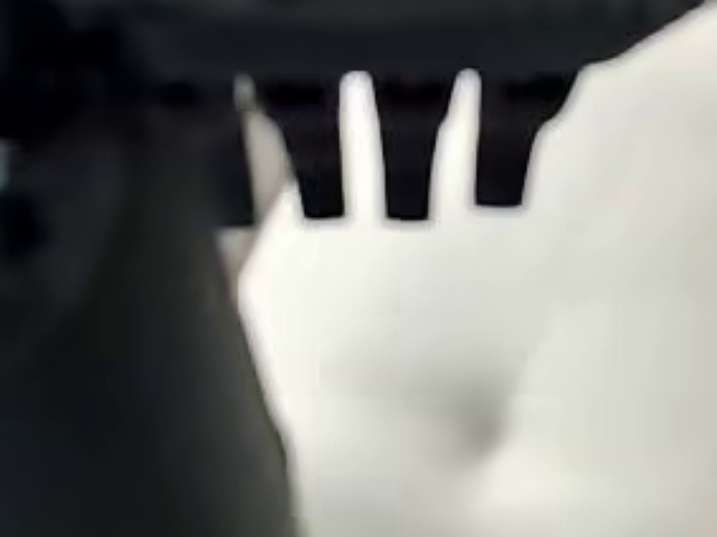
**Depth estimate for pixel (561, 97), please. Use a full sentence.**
The picture puts pixel (561, 97) at a depth of 11.1 cm.

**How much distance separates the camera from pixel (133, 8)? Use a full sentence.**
Looking through the camera, pixel (133, 8) is about 6.1 cm away.

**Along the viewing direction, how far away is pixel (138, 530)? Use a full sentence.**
Pixel (138, 530) is at a depth of 7.9 cm.

